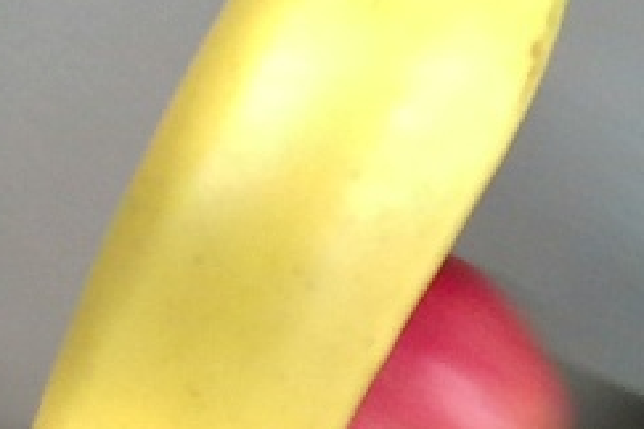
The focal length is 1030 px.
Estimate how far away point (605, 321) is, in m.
0.327
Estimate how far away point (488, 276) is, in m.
0.326
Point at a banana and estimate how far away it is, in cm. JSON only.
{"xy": [332, 133], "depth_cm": 10.6}
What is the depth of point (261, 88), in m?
0.109
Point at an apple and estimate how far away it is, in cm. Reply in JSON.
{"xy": [462, 422], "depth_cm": 26.6}
